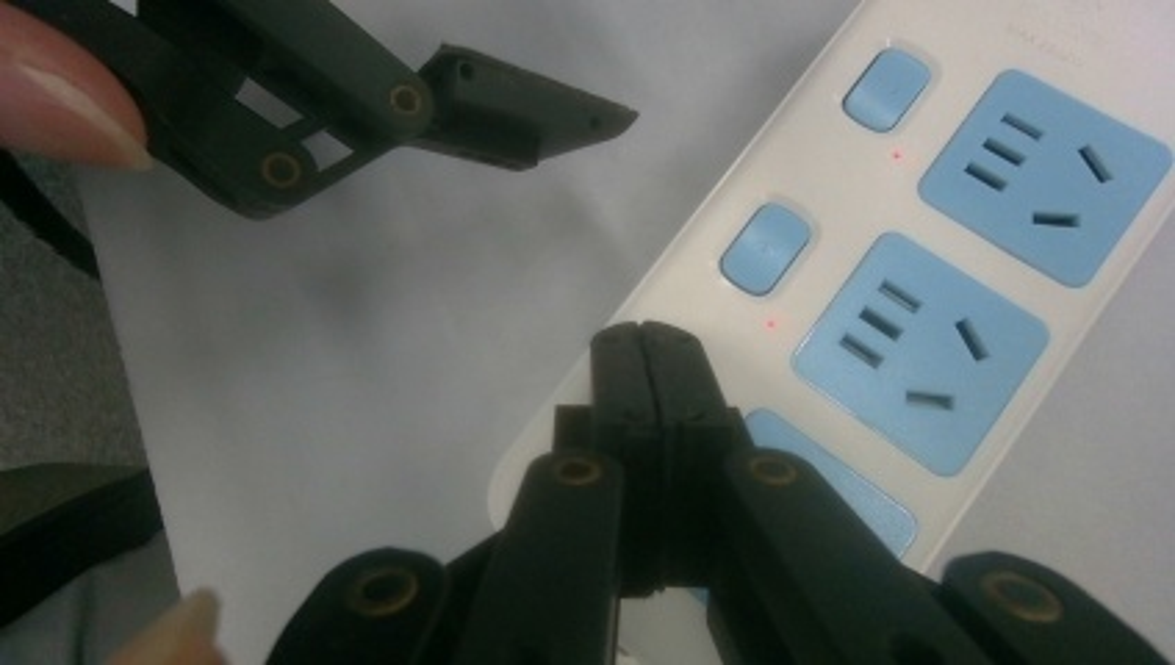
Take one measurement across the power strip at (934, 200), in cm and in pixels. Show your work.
Physical size: about 6.9 cm
Endpoints: (793, 89), (1091, 324)
Size in the image = sqrt((1091 - 793)^2 + (324 - 89)^2) = 380 px
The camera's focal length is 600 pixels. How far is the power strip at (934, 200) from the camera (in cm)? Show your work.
Distance = focal length * physical size / size in the image = 600 * 6.9 / 380 = 10.9 cm
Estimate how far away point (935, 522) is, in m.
0.102
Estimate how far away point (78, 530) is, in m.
0.280
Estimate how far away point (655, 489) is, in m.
0.076
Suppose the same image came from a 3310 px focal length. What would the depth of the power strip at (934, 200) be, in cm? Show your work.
Distance = focal length * physical size / size in the image = 3310 * 6.9 / 380 = 60.1 cm
